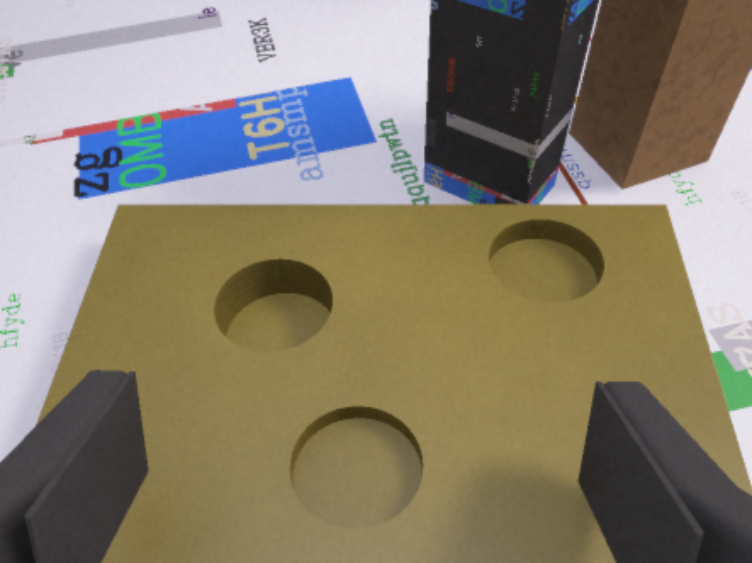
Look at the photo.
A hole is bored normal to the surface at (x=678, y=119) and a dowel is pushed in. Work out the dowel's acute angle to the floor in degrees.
0°.
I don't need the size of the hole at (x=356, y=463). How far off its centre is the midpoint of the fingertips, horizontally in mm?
2 millimetres.
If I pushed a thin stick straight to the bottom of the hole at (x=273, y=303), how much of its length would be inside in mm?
13 millimetres.
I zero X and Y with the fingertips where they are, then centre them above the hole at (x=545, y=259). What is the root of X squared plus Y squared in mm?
67 millimetres.
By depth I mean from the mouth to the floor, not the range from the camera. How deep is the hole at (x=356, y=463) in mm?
5 millimetres.
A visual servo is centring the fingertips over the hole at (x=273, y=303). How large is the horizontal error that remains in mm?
46 millimetres.
